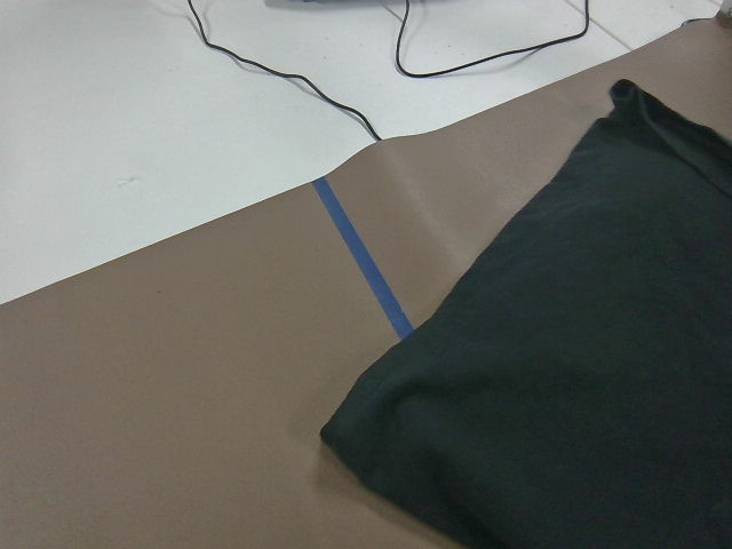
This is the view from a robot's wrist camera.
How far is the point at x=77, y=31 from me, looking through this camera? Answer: 71.4 centimeters
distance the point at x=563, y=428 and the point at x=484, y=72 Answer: 45.5 centimeters
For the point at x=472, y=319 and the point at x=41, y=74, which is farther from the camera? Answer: The point at x=41, y=74
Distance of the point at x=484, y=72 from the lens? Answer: 59.9 centimeters
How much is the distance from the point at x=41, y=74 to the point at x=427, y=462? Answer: 69.0 centimeters
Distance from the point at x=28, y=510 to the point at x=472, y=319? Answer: 25.7 centimeters
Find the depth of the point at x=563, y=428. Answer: 26.3 centimeters
